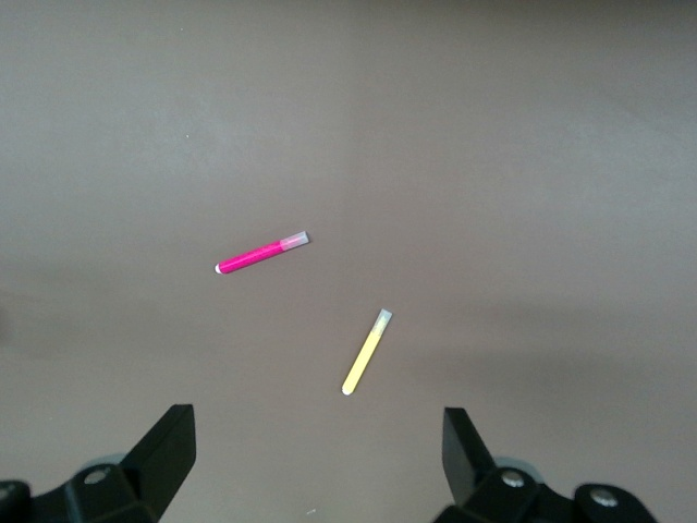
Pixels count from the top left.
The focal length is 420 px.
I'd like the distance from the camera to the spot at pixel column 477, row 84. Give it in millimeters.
The depth is 527mm.
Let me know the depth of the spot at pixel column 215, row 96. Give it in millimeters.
Depth: 545mm.
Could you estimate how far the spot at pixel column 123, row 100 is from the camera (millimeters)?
Estimated at 552mm.
